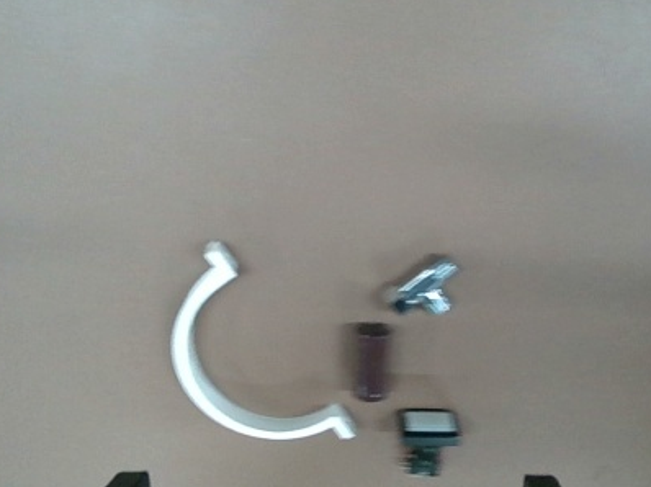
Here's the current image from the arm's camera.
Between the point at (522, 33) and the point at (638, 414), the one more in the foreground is the point at (522, 33).
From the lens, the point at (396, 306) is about 51.0 cm away.
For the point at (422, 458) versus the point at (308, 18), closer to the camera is the point at (308, 18).
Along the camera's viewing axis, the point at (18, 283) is 52.5 cm out.
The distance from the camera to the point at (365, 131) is 48.8 cm.
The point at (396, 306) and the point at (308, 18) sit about 22.9 cm from each other.
